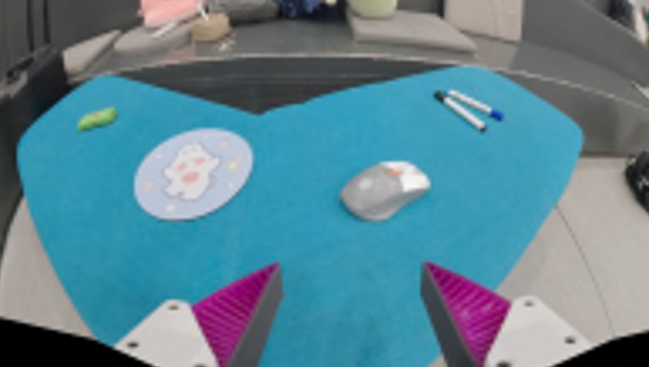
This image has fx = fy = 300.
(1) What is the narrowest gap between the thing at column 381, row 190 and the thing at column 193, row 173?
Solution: ~141 millimeters.
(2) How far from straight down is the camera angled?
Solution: ~46 degrees.
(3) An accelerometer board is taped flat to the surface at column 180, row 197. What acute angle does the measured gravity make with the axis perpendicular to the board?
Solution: ~1 degree.
